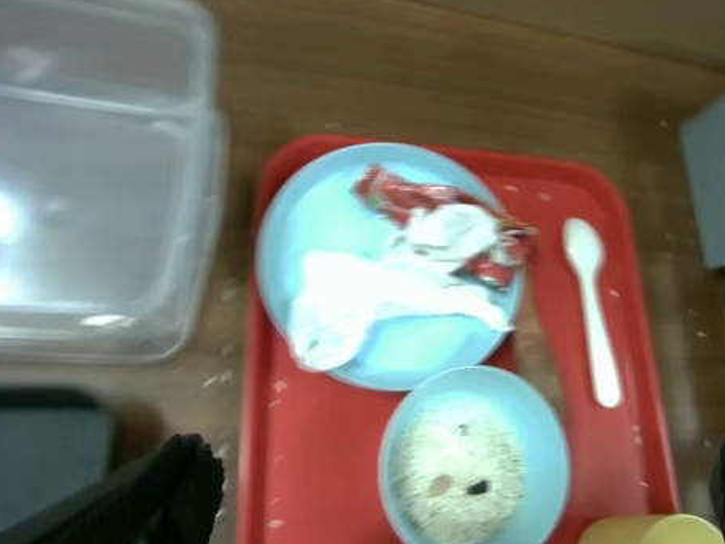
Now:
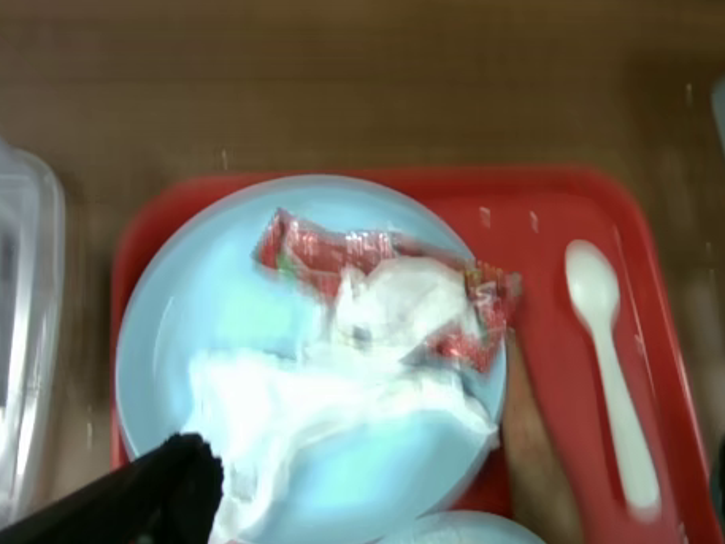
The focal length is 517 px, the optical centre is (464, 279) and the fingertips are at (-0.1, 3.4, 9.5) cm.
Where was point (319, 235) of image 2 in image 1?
[400, 183]
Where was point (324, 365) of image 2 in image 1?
[396, 270]
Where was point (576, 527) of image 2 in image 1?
[561, 398]
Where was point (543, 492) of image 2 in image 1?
[539, 374]
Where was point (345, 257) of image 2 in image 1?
[416, 199]
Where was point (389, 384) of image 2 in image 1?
[440, 288]
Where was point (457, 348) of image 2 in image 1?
[487, 272]
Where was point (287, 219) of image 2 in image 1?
[378, 169]
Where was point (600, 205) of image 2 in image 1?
[593, 196]
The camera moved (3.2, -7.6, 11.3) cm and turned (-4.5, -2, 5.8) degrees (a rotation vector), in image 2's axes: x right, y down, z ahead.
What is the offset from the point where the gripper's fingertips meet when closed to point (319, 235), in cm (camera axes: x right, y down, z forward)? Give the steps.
In image 1: (400, 183)
Lens distortion: small
With the camera's turn undone = (400, 183) rotated by (4.5, 2, -5.8) degrees = (406, 147)
Disparity in y = 147 - 235 = -88 px
Pixels from centre = 147 - 279 = -132 px
Depth = (focal length * move down - pixels from centre * move ahead) / disparity = (517 * (-7.6) - (-132) * 11.3) / (-88) = (-3929.2 - (-1491.6)) / (-88) = -2437.6 / (-88) = 27.7 cm
Right of the camera = (x - centre x) * depth / focal length = (319 - 464) * 27.7 / 517 = -7.8 cm
Down from the camera = (y - centre y) * depth / focal length = (235 - 279) * 27.7 / 517 = -2.4 cm
Offset = (right, down, depth) - fingertips = (-7.8, -2.4, 27.7) - (-0.1, 3.4, 9.5) = (-7.7, -5.8, 18.2) cm
Between the fingers? no
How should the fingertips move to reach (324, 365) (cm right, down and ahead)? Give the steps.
In image 1: (396, 270)
Lens distortion: small
With the camera's turn undone = (396, 270) rotated by (4.5, 2, -5.8) degrees = (411, 235)
Disparity in y = 235 - 365 = -130 px
Pixels from centre = 235 - 279 = -44 px
Depth = (focal length * move down - pixels from centre * move ahead) / disparity = (517 * (-7.6) - (-44) * 11.3) / (-130) = (-3929.2 - (-497.2)) / (-130) = -3432 / (-130) = 26.4 cm
Right of the camera = (x - centre x) * depth / focal length = (324 - 464) * 26.4 / 517 = -7.1 cm
Down from the camera = (y - centre y) * depth / focal length = (365 - 279) * 26.4 / 517 = 4.4 cm
Offset = (right, down, depth) - fingertips = (-7.1, 4.4, 26.4) - (-0.1, 3.4, 9.5) = (-7.0, 1.0, 16.9) cm
Between the fingers? no
